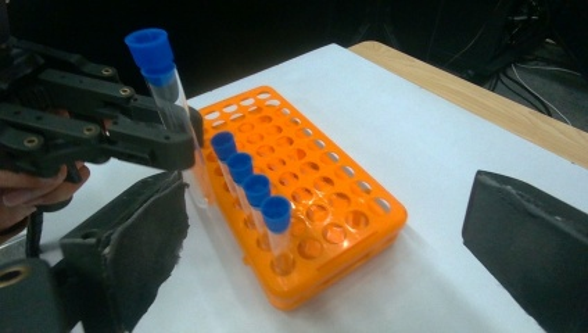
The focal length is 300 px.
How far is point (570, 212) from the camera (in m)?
0.06
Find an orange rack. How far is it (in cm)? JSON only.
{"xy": [348, 214], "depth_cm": 24.0}
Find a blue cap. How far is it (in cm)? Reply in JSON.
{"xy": [276, 207], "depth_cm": 16.3}
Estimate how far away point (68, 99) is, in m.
0.17
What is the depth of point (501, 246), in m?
0.08
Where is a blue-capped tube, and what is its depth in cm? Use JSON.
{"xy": [147, 43], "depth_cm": 11.9}
